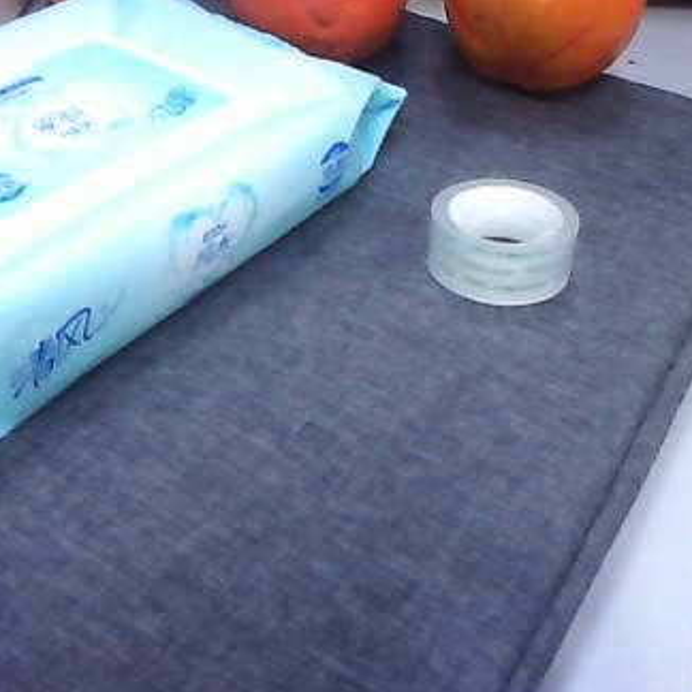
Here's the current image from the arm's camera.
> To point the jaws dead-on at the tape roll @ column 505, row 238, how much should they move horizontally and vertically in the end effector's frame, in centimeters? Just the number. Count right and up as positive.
[3, -6]
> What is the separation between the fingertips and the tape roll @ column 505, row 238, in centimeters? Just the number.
21
